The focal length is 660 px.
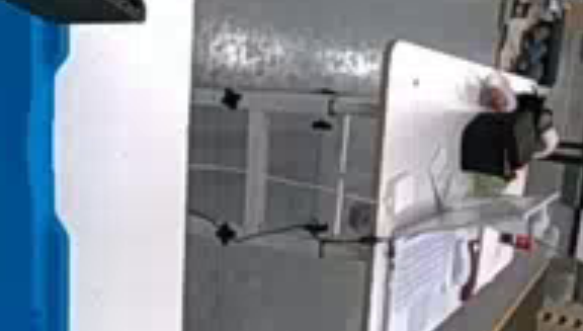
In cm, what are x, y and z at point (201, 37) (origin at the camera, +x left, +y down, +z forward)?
(22.4, -33.0, 178.5)

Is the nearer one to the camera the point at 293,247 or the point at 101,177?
the point at 101,177

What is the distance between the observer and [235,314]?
6.648 ft

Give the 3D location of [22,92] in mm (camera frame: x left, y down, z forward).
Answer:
(126, -34, 337)

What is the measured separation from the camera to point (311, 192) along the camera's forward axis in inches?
91.83

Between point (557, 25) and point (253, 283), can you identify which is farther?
point (557, 25)

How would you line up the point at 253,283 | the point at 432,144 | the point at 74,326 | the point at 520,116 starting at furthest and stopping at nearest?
the point at 253,283 → the point at 520,116 → the point at 432,144 → the point at 74,326

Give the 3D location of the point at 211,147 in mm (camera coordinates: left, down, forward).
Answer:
(206, -46, 1811)

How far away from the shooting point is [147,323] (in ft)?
1.748

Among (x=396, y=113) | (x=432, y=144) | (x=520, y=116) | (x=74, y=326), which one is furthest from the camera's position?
(x=520, y=116)

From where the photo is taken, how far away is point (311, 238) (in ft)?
4.113

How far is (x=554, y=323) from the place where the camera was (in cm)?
740.6

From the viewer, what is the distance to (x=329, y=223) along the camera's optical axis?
2456 mm

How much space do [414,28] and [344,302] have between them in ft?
4.211

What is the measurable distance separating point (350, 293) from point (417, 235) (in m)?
1.687

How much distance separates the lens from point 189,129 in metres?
1.743

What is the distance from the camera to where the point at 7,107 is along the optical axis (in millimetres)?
340

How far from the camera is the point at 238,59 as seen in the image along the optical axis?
1.931m

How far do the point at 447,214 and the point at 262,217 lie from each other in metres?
0.376

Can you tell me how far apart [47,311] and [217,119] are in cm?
148.4

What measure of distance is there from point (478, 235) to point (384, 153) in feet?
2.191

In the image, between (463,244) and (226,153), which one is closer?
(463,244)
